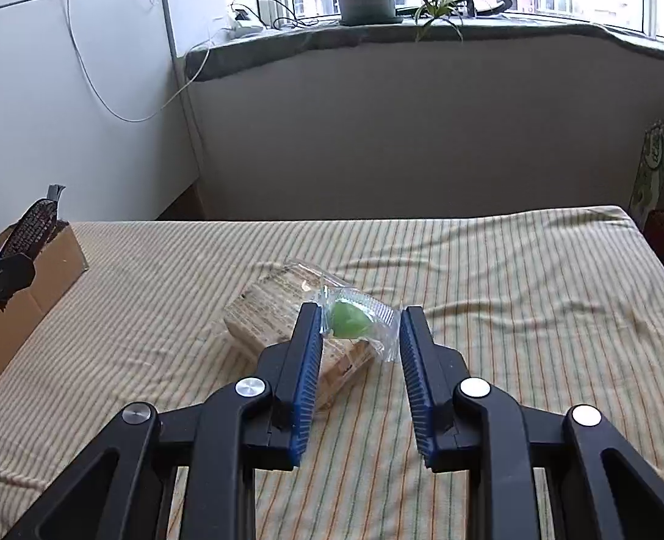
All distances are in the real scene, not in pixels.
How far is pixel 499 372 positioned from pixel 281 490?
16.3 cm

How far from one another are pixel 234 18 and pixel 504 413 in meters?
1.225

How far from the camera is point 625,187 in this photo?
0.680m

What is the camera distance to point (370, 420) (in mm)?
228

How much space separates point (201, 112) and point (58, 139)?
1.273ft

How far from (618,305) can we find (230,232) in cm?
40.6

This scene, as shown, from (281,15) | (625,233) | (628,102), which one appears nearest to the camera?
(625,233)

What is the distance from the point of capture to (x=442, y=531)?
162 mm

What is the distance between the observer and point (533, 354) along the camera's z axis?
0.796 feet

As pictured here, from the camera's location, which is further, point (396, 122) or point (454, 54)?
point (396, 122)

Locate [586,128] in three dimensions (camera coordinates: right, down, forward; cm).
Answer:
(54.0, -28.5, 62.3)

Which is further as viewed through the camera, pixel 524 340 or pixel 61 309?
pixel 61 309

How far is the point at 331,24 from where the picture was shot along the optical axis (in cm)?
70.3

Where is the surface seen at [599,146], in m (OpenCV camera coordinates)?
(0.586, -0.253, 0.637)

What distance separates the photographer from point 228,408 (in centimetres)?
7.4

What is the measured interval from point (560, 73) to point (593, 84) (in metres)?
0.083

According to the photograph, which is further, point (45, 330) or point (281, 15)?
point (281, 15)

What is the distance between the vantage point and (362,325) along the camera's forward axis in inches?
5.01

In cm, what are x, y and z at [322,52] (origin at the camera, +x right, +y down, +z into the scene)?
(-2.4, -42.8, 65.8)

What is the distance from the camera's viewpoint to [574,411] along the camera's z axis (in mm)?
65

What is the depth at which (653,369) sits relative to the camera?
194mm

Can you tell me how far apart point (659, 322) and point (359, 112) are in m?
0.655

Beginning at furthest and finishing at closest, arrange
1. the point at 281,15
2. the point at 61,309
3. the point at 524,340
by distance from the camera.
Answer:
the point at 281,15 > the point at 61,309 > the point at 524,340
